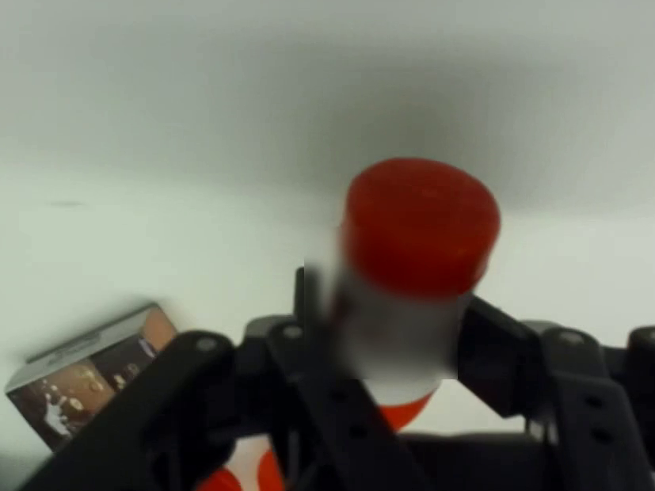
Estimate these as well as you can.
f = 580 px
viewer distance to the small orange bottle located at x=422, y=226 - 0.13 meters
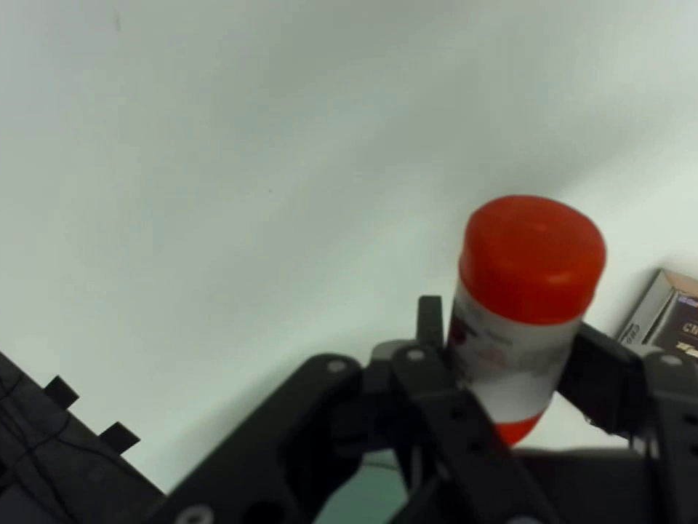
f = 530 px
viewer distance to the surface at x=580, y=196 - 0.21 meters
